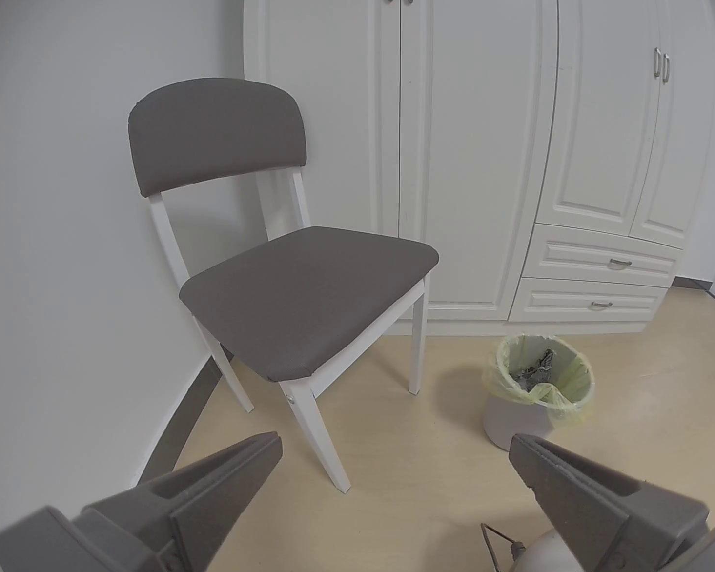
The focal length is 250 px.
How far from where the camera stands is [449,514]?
0.38 m

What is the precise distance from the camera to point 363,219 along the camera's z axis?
2.316 feet

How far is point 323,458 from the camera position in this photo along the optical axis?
1.178 ft

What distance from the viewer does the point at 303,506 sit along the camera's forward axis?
0.43 metres

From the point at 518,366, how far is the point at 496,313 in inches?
11.32

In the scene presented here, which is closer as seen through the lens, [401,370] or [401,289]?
[401,289]

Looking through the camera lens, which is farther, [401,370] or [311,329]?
[401,370]

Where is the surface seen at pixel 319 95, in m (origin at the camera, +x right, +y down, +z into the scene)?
(-0.107, -0.472, 0.558)

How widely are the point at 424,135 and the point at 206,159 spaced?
1.600 ft

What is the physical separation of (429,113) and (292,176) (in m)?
0.37

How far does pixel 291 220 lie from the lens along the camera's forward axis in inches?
29.11

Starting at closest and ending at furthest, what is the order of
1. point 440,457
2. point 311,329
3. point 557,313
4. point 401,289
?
1. point 311,329
2. point 401,289
3. point 440,457
4. point 557,313

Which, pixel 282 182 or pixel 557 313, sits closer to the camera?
pixel 282 182

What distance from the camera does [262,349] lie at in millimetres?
266

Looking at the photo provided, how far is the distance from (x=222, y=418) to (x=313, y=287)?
0.58m

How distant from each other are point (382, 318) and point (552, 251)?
25.29 inches

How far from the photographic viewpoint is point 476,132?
0.54 meters

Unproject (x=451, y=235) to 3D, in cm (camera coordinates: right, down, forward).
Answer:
(26.4, -14.8, 69.0)

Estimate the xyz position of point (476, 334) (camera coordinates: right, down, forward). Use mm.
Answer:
(439, 177, 863)

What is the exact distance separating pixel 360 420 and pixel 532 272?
2.282ft

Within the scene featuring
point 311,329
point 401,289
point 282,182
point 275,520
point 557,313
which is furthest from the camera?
point 557,313

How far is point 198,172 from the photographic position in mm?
426

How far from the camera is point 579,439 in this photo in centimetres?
44.1
